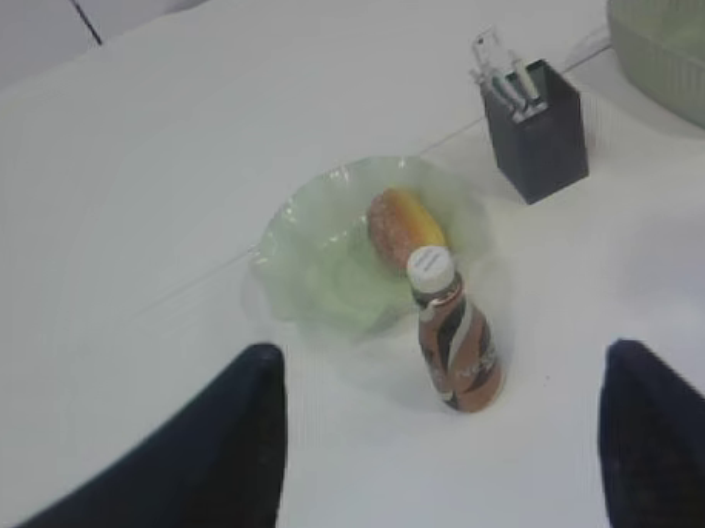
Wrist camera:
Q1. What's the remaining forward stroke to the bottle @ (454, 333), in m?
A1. The bottle @ (454, 333): 0.380 m.

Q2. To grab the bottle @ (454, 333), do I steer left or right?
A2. From what I can see, right.

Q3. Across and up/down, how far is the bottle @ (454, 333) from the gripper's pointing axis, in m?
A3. It's 0.015 m to the right and 0.219 m down in the gripper's frame.

